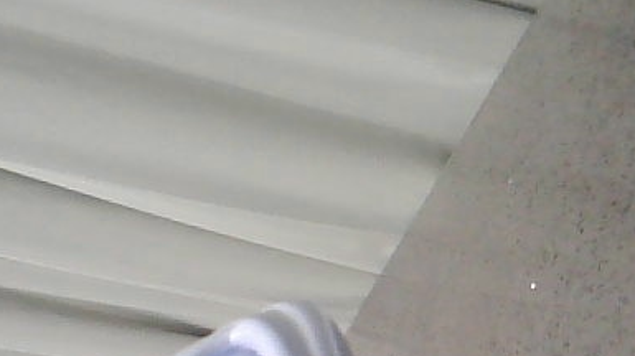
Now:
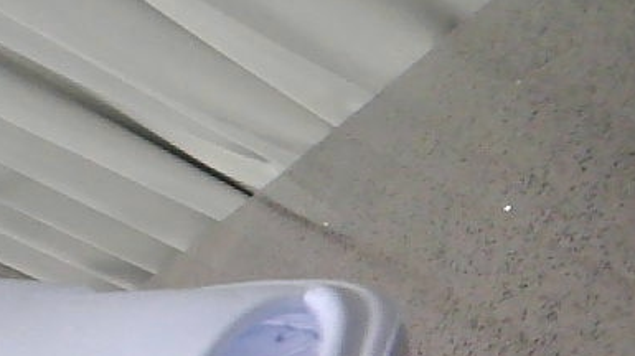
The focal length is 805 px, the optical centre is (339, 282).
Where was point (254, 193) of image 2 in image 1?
out of view
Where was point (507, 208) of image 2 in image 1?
[533, 286]
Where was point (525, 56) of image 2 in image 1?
[509, 158]
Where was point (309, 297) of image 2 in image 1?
moved
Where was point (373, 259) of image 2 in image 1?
out of view
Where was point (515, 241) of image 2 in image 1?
[548, 310]
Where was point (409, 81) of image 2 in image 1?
[426, 213]
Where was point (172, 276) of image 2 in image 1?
out of view
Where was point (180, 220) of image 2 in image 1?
out of view
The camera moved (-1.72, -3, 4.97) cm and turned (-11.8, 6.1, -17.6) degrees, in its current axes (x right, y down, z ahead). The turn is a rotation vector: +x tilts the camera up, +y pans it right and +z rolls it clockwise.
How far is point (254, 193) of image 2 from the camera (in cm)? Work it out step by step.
Same point in image 1: out of view, so can't triangulate
Estimated depth ≈ 101.2 cm
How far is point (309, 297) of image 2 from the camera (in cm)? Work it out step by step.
Same point in image 1: it moved, so can't triangulate
Estimated depth ≈ 14.4 cm
